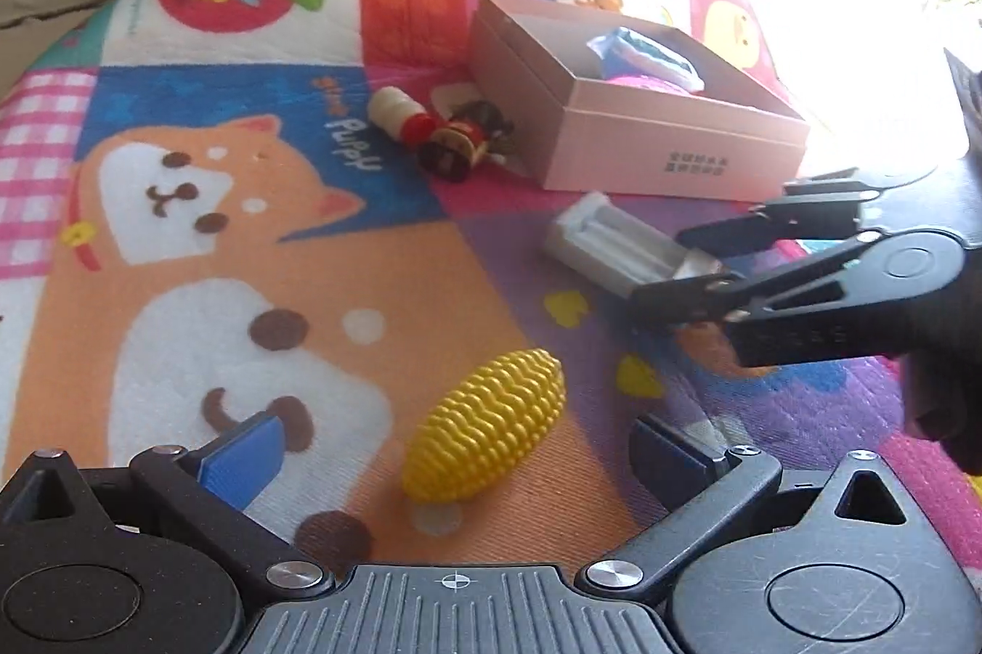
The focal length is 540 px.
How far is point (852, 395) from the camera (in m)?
0.22
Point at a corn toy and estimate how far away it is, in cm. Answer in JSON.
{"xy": [484, 426], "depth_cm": 15.4}
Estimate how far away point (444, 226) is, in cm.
27.2
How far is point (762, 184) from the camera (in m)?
0.34
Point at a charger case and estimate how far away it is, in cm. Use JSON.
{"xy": [619, 248], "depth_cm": 24.2}
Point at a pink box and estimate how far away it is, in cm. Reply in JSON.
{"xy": [640, 125], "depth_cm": 28.5}
